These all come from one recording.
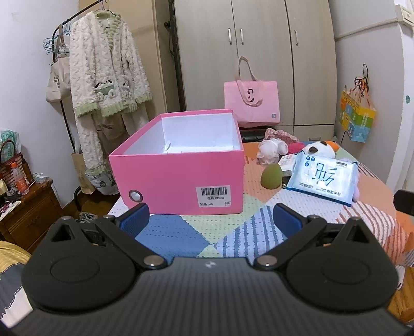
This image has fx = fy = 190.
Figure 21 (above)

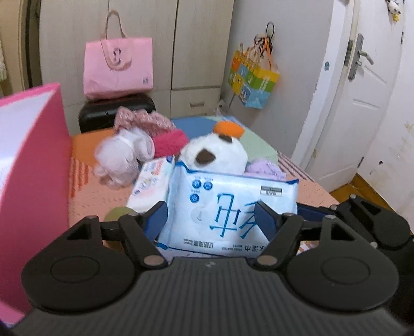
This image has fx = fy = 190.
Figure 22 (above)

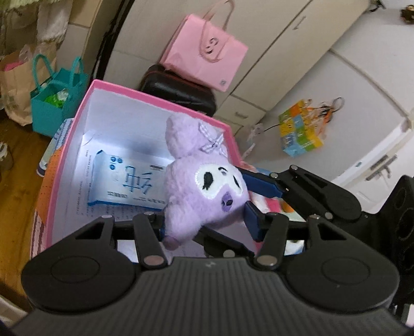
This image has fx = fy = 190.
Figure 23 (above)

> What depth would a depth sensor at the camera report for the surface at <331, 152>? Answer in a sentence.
It's about 0.830 m away.
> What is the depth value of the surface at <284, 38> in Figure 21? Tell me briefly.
Close to 0.972 m.
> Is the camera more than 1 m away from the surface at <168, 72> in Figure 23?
no
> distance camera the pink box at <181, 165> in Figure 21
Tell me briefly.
0.268 m, roughly.
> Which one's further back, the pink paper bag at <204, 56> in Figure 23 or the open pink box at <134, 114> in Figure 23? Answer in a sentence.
The pink paper bag is further.
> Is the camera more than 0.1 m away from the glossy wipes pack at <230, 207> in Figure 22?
yes
